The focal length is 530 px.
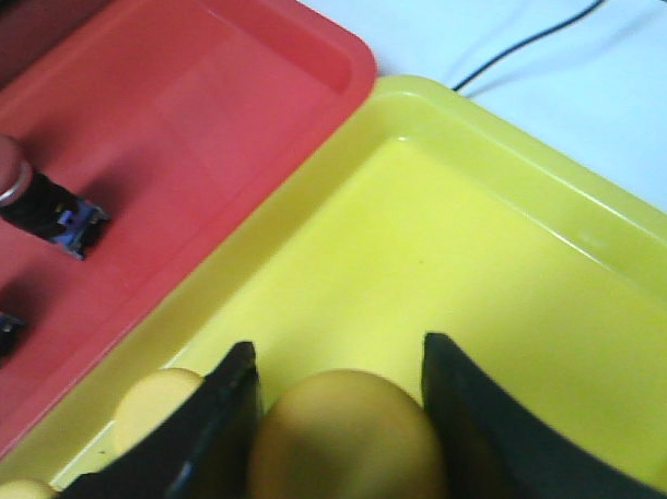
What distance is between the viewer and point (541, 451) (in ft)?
0.235

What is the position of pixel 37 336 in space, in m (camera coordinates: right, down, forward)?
(-0.159, 0.047, 0.295)

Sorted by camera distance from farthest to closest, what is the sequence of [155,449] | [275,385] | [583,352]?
[275,385] → [583,352] → [155,449]

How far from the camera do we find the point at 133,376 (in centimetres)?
26.5

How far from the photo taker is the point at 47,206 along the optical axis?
272mm

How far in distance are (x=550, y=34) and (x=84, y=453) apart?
0.337 metres

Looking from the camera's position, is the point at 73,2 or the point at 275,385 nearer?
the point at 275,385

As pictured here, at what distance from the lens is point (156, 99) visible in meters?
0.348

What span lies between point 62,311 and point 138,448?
0.252m

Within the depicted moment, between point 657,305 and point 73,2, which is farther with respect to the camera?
point 73,2

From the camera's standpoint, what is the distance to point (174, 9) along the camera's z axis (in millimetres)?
381

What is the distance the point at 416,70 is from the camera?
0.318 m

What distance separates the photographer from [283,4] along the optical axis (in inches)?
12.47

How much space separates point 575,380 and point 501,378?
3.1 centimetres

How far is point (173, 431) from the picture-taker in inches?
3.20

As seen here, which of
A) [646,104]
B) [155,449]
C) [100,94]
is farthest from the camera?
[100,94]

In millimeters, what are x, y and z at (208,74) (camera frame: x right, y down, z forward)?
(-81, -114, 349)

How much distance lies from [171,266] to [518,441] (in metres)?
0.211

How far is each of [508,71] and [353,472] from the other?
0.275 metres

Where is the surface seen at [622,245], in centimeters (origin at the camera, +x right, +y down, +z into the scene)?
(12.8, -0.2, 23.7)

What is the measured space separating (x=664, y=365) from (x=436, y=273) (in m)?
0.103

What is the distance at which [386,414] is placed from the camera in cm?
9.4

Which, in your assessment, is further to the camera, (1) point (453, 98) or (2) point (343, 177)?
(2) point (343, 177)
